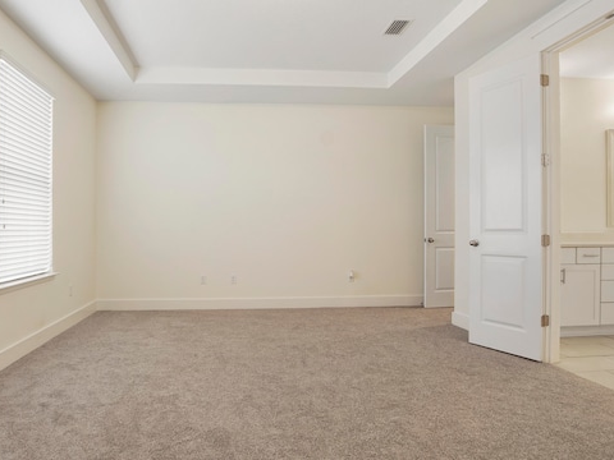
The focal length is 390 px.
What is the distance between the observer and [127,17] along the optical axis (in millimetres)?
3250

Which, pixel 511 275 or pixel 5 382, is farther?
pixel 511 275

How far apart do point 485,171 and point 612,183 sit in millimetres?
2073

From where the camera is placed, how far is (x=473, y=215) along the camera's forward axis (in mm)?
3746

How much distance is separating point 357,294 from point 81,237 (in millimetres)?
3624

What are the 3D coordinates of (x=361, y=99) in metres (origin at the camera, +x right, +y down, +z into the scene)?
(0.69, -1.71, 5.12)

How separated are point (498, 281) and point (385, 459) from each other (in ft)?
7.25

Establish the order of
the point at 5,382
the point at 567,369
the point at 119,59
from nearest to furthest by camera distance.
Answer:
the point at 5,382 < the point at 567,369 < the point at 119,59

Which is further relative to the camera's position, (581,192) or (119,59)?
(581,192)

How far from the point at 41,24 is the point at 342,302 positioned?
4.43m

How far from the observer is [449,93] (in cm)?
505

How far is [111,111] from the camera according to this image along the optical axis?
4.88 m

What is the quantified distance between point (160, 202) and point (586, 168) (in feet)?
16.7

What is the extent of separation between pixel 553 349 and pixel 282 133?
12.4ft

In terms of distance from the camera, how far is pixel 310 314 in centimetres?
484

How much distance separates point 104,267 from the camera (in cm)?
487

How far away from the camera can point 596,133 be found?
4.67m

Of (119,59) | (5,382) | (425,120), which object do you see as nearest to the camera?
(5,382)

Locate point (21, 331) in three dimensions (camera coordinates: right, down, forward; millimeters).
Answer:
(-2402, 854, 3029)

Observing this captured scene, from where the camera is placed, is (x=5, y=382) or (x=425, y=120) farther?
(x=425, y=120)

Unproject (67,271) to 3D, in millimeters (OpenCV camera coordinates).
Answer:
(-2622, 454, 3985)

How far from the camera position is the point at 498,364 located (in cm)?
317

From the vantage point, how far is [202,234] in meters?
5.07
